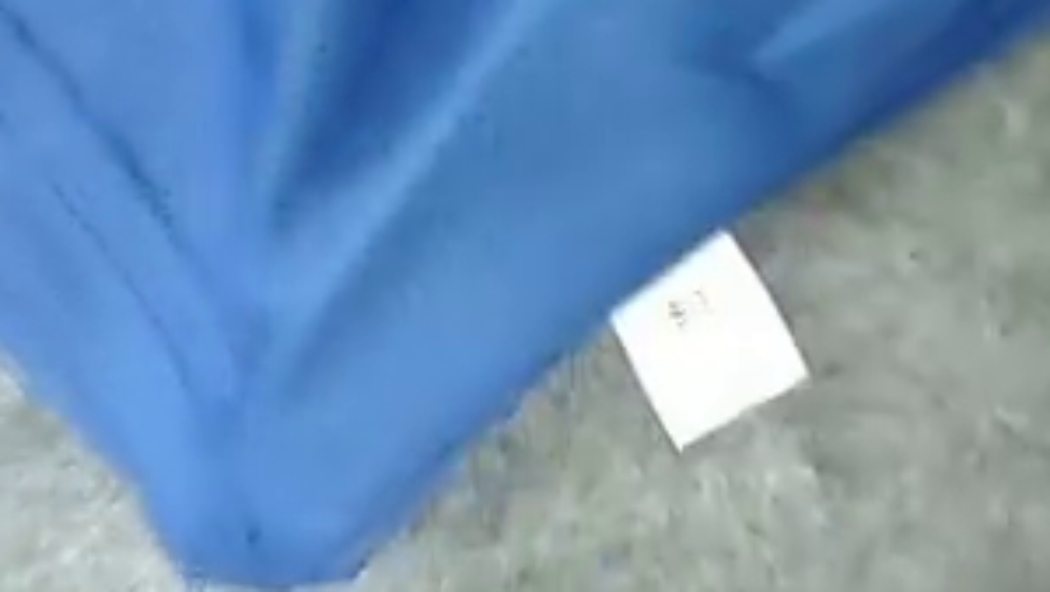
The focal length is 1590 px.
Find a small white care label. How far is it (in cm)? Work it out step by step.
Pixel: (705, 345)
Opposite edges: (640, 374), (772, 302)
Apparent span = √((772 − 640)² + (374 − 302)²) = 150 px
Real span ≈ 1.7 cm
Depth = focal length × real span / apparent span = 1590 × 1.7 / 150 = 18.0 cm
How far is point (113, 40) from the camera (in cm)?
16.6
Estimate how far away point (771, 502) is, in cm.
19.0
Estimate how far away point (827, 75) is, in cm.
16.5
